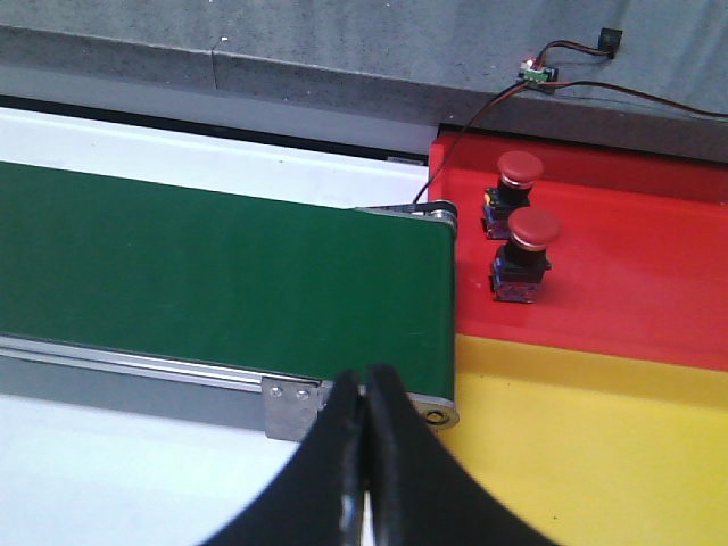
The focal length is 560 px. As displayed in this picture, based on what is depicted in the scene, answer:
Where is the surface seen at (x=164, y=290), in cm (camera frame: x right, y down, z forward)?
(-12.4, 1.9, 35.5)

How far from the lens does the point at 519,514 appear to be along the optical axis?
34.2 centimetres

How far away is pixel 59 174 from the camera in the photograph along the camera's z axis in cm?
42.2

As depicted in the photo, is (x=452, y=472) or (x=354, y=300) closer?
(x=452, y=472)

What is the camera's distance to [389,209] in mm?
437

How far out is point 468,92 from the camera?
0.513 m

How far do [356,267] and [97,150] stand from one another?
33.5 cm

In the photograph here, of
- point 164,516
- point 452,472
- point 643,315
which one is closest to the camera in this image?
point 452,472

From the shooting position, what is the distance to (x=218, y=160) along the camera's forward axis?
0.565m

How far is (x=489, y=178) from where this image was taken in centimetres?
57.4

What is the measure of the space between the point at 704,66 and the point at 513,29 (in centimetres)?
19.5

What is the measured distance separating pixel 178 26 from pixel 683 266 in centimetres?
52.1

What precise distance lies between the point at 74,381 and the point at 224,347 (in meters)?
0.130

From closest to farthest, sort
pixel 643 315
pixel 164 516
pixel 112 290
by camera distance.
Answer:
pixel 164 516, pixel 112 290, pixel 643 315

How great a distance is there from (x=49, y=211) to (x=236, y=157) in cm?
20.9

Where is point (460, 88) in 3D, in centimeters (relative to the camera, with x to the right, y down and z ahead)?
(9.1, -15.6, 51.2)

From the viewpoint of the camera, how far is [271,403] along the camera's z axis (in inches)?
13.19

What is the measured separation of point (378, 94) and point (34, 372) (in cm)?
36.1

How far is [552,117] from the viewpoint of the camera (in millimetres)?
519

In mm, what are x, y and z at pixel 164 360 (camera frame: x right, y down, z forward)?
(-112, 57, 323)

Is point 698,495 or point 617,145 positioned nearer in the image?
point 698,495

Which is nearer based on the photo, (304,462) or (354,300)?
(304,462)

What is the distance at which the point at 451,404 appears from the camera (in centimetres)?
31.5
